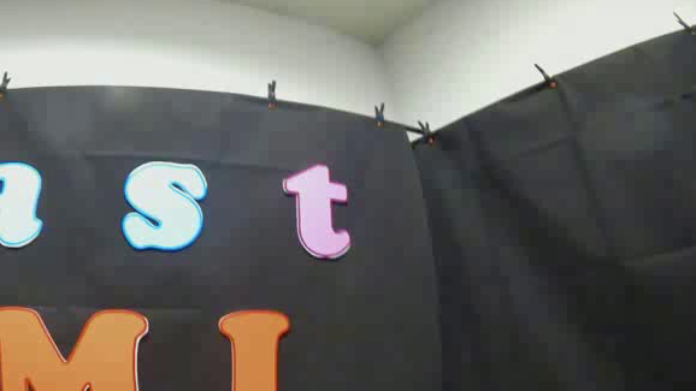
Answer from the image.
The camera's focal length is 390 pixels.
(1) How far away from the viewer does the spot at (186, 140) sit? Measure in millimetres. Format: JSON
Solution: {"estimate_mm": 943}
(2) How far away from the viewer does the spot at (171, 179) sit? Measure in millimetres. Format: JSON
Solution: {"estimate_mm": 860}
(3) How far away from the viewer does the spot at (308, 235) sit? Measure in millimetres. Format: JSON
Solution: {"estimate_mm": 970}
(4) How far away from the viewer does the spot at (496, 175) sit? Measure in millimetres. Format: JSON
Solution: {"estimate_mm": 1099}
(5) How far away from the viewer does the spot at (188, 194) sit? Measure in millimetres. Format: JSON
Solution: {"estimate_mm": 861}
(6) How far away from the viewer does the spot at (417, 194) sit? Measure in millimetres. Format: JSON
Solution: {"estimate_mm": 1239}
